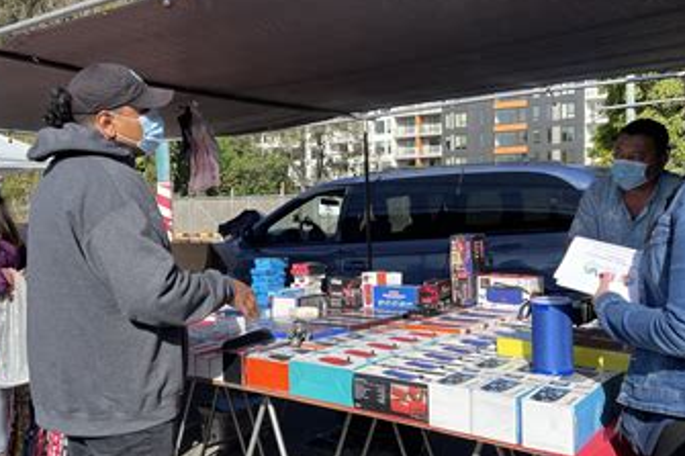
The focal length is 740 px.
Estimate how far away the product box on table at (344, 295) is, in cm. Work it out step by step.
Endpoints: (326, 294), (361, 294)
True span ≈ 17.4 cm
Span in the image = 361 - 326 = 35 px
Depth = focal length * true span / span in the image = 740 * 17.4 / 35 = 367.9 cm
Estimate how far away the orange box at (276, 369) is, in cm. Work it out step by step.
Endpoints: (242, 384), (322, 345)
True span ≈ 31.0 cm
Span in the image = sqrt((322 - 242)^2 + (384 - 345)^2) = 89 px
Depth = focal length * true span / span in the image = 740 * 31.0 / 89 = 257.8 cm
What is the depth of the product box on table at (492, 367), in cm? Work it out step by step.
Endpoints: (465, 368), (527, 361)
True span ≈ 20.2 cm
Span in the image = sqrt((527 - 465)^2 + (368 - 361)^2) = 62 px
Depth = focal length * true span / span in the image = 740 * 20.2 / 62 = 241.1 cm
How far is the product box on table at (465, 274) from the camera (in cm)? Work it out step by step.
Endpoints: (467, 233), (467, 306)
True span ≈ 36.4 cm
Span in the image = 306 - 233 = 73 px
Depth = focal length * true span / span in the image = 740 * 36.4 / 73 = 369.0 cm
